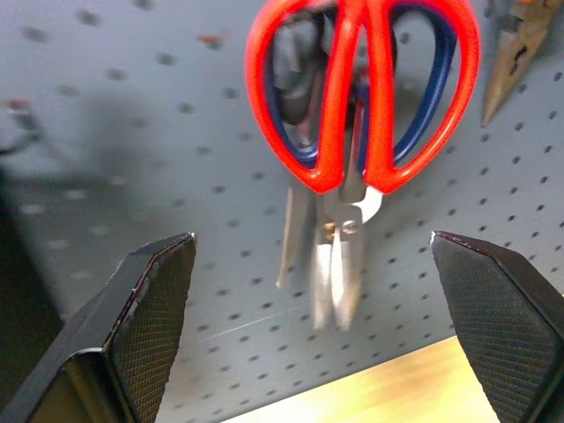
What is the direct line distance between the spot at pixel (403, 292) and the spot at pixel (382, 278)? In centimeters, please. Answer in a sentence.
Measured in 3D, the distance from the spot at pixel (403, 292) to the spot at pixel (382, 278) is 2.9 centimeters.
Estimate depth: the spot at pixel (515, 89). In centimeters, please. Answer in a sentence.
The spot at pixel (515, 89) has a depth from the camera of 20.4 centimeters.
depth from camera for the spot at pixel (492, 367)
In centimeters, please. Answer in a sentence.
From where the picture was taken, the spot at pixel (492, 367) is about 7.6 centimeters away.
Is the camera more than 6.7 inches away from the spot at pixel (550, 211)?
yes
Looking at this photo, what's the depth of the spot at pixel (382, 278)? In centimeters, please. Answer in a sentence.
The depth of the spot at pixel (382, 278) is 25.8 centimeters.
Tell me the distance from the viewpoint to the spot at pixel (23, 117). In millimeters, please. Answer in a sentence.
From the lens, the spot at pixel (23, 117) is about 152 millimeters away.
